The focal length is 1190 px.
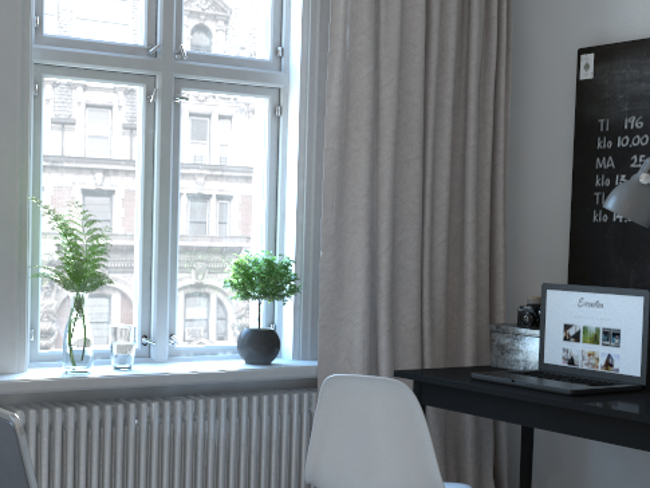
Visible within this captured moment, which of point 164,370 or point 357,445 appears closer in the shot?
point 357,445

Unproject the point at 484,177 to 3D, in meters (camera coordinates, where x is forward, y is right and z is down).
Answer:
(4.56, 0.60, -0.25)

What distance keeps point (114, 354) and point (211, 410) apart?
0.39 meters

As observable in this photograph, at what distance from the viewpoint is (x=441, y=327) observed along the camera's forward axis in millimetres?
4429

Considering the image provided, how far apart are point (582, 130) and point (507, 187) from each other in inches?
14.8

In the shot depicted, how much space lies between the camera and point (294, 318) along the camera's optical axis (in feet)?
14.3

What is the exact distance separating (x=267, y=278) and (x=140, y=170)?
0.58 meters

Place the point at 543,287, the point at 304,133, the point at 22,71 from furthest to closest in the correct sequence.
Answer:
1. the point at 304,133
2. the point at 543,287
3. the point at 22,71

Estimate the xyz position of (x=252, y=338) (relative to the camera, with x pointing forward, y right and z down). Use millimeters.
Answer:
(4131, -253, 330)

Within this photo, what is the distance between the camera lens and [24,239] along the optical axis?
3.72 meters

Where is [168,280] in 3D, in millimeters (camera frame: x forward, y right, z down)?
(4134, -550, 129)

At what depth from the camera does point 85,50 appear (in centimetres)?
393

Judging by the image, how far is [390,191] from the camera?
4244 millimetres

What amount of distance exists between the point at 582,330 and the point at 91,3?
1955 millimetres

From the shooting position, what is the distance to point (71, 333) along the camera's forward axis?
12.3ft

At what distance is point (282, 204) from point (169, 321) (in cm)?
62

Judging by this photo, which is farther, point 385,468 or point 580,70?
point 580,70

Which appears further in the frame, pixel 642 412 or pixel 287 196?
pixel 287 196

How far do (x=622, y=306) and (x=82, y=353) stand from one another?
171cm

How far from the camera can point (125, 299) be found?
4.09 metres

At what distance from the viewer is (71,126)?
3960mm

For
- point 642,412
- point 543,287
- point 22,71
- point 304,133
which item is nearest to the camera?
point 642,412

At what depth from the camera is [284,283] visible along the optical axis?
413 centimetres
